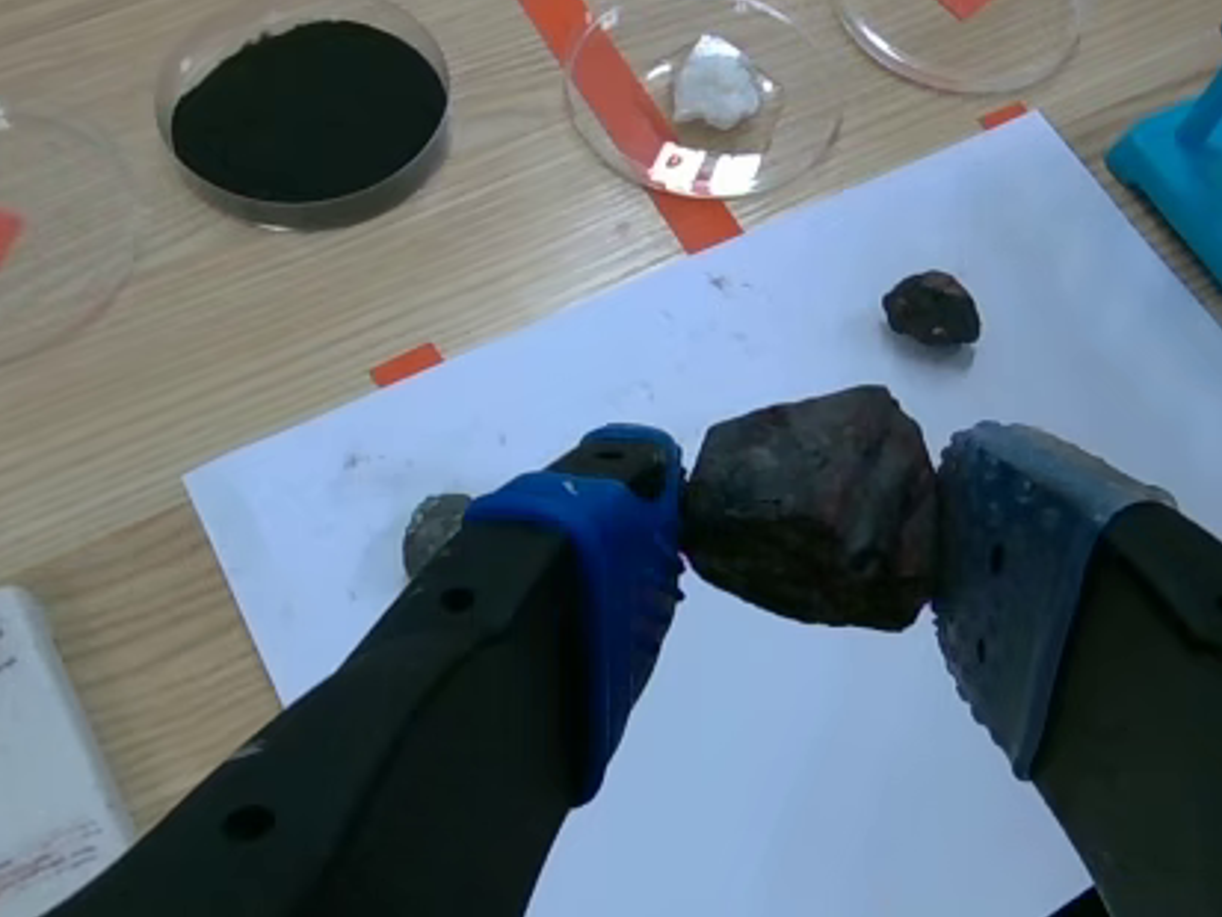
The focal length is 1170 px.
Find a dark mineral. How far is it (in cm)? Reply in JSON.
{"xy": [927, 309], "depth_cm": 33.9}
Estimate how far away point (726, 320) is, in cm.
34.7
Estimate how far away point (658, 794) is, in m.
0.29
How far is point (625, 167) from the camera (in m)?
0.37
